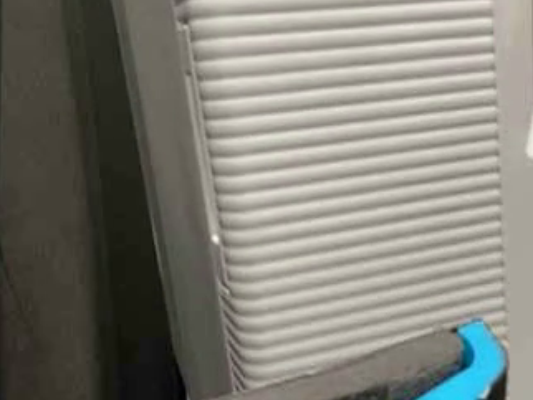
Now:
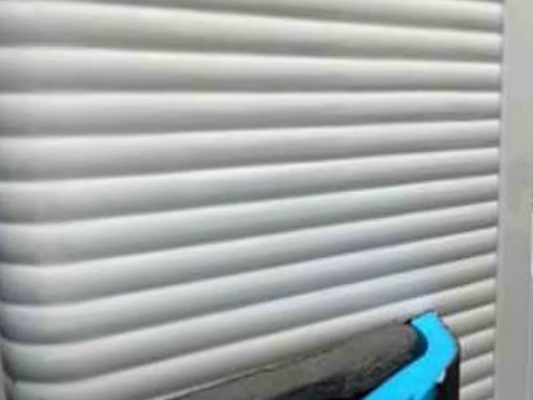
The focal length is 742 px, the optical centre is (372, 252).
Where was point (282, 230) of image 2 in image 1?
[342, 123]
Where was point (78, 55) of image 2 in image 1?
[233, 39]
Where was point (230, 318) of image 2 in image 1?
[315, 169]
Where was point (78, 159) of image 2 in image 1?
[235, 88]
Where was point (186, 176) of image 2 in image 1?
[287, 94]
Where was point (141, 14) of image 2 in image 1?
[261, 16]
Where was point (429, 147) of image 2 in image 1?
[438, 73]
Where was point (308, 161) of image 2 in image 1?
[356, 84]
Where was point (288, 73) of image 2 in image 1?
[341, 38]
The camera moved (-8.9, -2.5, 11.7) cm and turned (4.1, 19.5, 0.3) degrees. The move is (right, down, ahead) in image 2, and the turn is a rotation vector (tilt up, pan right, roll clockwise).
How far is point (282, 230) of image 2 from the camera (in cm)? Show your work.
Match in image 1: (342, 123)
Lens distortion: small
Corrected for the turn = (342, 123) rotated by (-4.1, -19.5, -0.3) degrees = (76, 171)
Disparity in x = 76 - 282 = -206 px
Pixels from centre = 76 - 372 = -296 px
Depth = (focal length · move right - pixels from centre · move ahead) / disparity = (742 · (-8.9) - (-296) · 11.7) / (-206) = (-6603.8 - (-3463.2)) / (-206) = -3140.6 / (-206) = 15.2 cm
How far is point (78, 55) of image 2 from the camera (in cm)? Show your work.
Match in image 1: (233, 39)
Lens distortion: small
Corrected for the turn = (233, 39) rotated by (-4.1, -19.5, -0.3) degrees = (-54, 73)
Disparity in x = -54 - 78 = -132 px
Pixels from centre = -54 - 372 = -426 px
Depth = (focal length · move right - pixels from centre · move ahead) / disparity = (742 · (-8.9) - (-426) · 11.7) / (-132) = (-6603.8 - (-4984.2)) / (-132) = -1619.6 / (-132) = 12.3 cm
